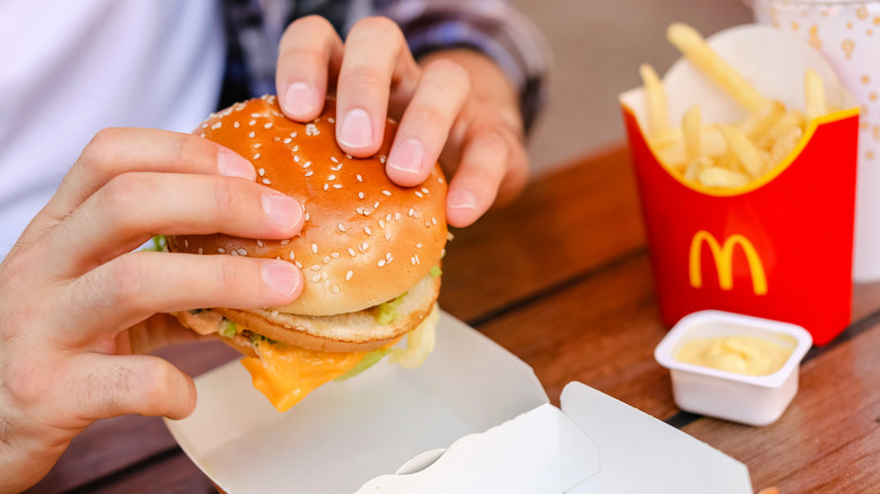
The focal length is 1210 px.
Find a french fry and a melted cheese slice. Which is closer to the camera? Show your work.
French fry: at (714, 65), depth ≈ 52.9 cm
Melted cheese slice: at (295, 371), depth ≈ 45.9 cm
Depths: 45.9 < 52.9
Closer to the camera: melted cheese slice
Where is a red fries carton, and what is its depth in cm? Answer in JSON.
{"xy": [765, 213], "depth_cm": 49.5}
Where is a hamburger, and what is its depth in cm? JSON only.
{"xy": [332, 254], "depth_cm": 43.2}
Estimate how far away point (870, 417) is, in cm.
45.7
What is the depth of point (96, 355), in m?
0.41
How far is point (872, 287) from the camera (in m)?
0.54
